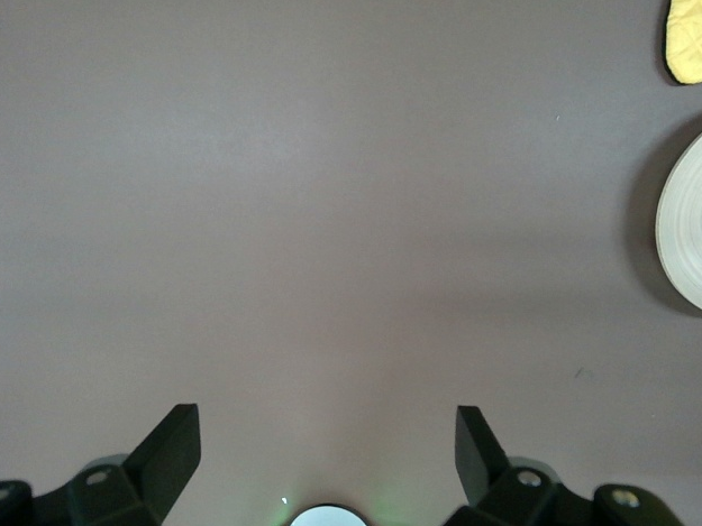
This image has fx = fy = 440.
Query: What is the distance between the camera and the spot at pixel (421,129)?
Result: Estimated at 23.5 inches.
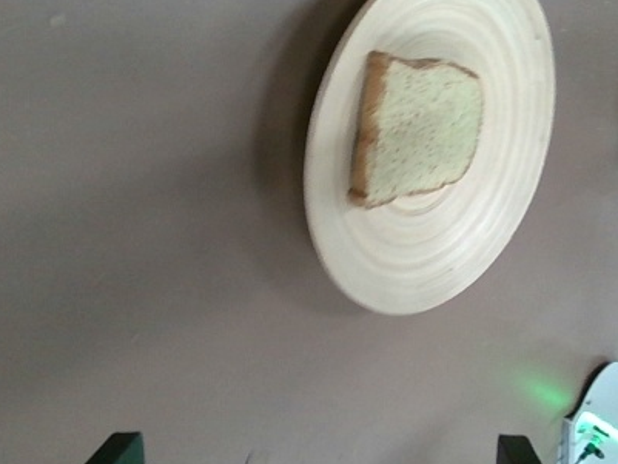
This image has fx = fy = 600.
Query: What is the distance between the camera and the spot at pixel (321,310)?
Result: Estimated at 20.4 inches.
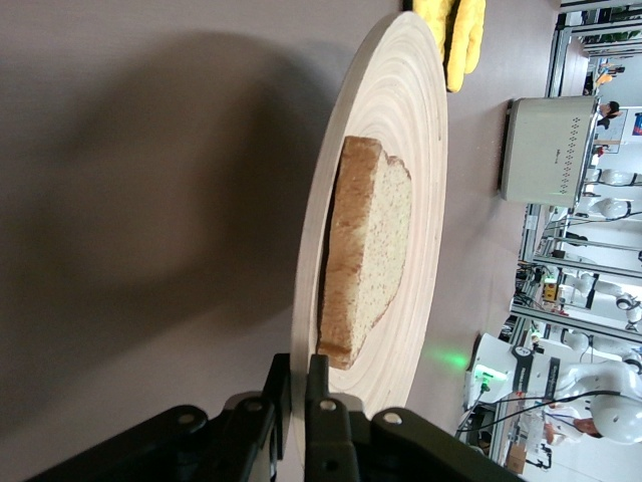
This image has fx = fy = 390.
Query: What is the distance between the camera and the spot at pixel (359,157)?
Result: Estimated at 6.5 inches.
